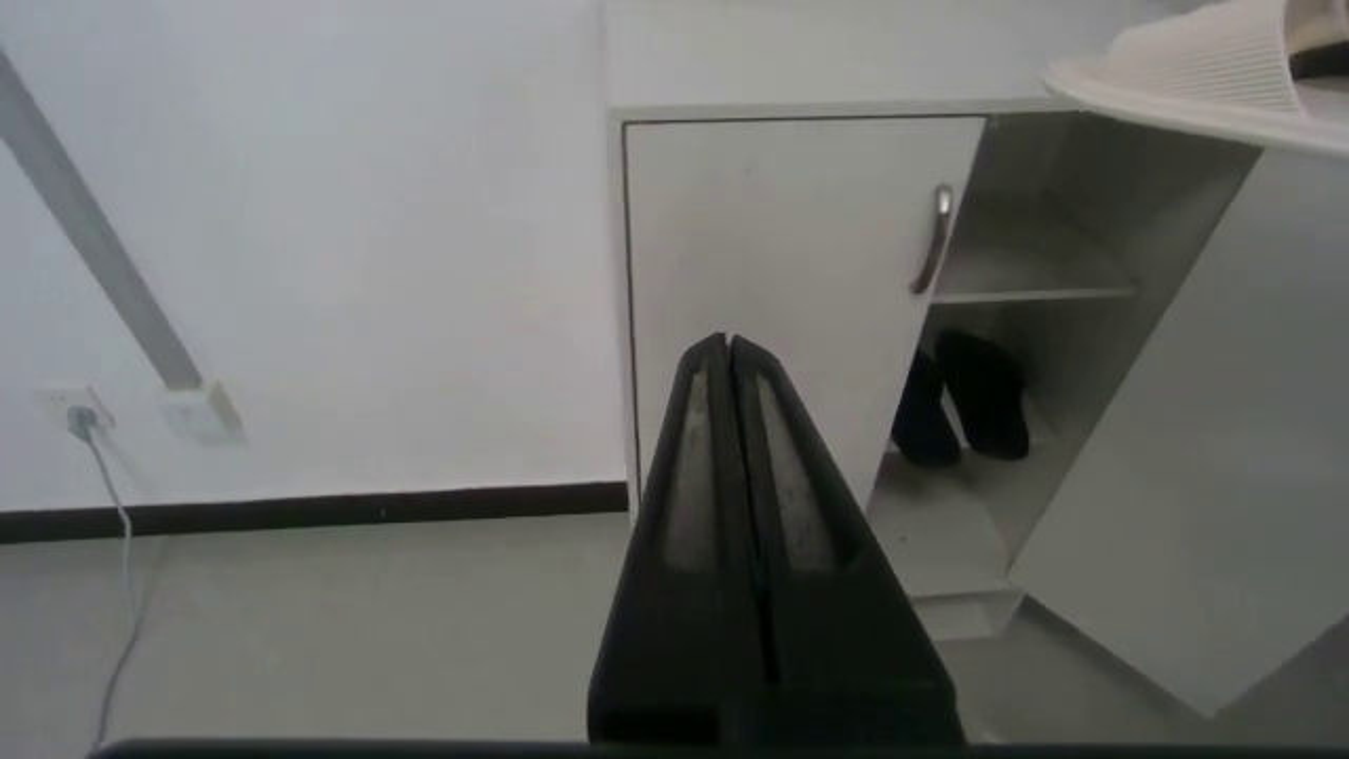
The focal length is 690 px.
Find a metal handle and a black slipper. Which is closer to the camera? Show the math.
Metal handle: pixel (943, 192), depth ≈ 46.8 cm
Black slipper: pixel (981, 370), depth ≈ 81.9 cm
Comparison: 46.8 < 81.9
Closer: metal handle
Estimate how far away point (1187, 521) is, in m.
0.647
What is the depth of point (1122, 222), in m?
0.649
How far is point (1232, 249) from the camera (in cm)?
52.8
